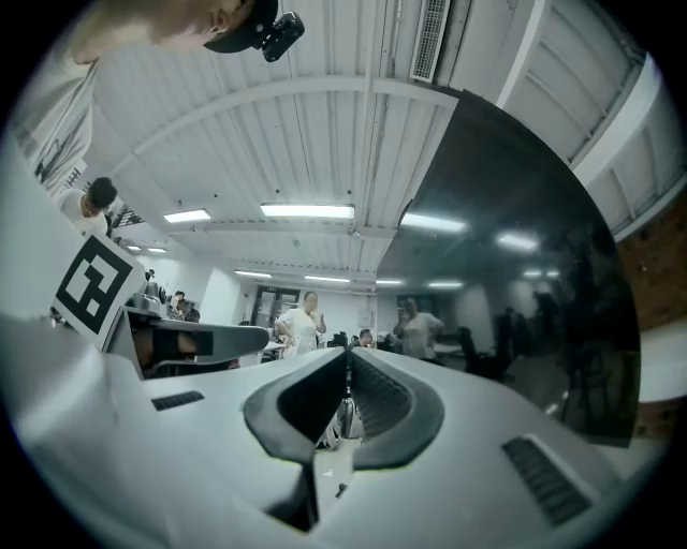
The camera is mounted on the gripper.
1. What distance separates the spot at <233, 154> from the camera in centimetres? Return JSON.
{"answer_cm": 148}
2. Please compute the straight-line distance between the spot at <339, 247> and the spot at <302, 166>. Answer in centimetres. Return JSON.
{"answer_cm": 186}
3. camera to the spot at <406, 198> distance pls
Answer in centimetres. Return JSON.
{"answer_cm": 204}
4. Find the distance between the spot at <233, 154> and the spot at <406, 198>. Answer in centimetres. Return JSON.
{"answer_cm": 230}
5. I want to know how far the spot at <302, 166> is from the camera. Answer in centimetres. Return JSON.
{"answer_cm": 170}
